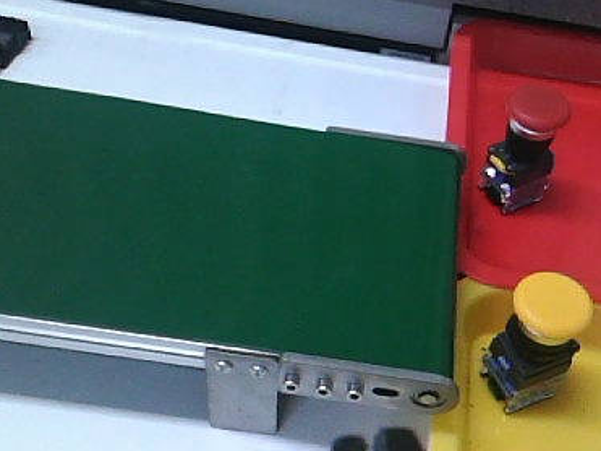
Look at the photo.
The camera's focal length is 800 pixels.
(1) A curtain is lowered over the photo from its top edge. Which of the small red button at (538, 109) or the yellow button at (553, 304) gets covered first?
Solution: The small red button.
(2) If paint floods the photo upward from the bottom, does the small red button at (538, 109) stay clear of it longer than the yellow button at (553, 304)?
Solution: Yes.
